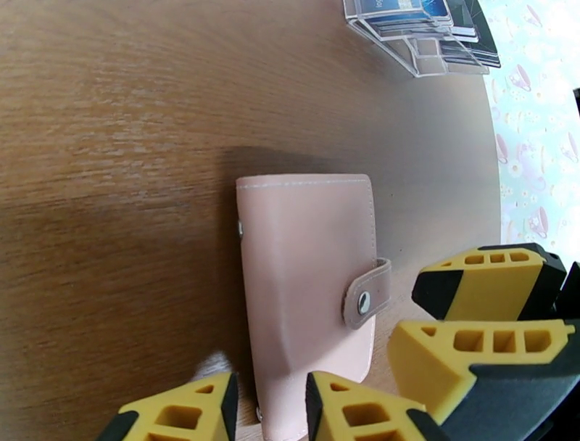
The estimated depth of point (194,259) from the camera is 9 centimetres.
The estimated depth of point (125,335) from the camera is 8 centimetres.
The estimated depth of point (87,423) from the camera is 7 centimetres.
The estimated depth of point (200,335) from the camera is 10 centimetres.
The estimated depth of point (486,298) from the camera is 10 centimetres.
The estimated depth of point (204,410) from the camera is 6 centimetres.
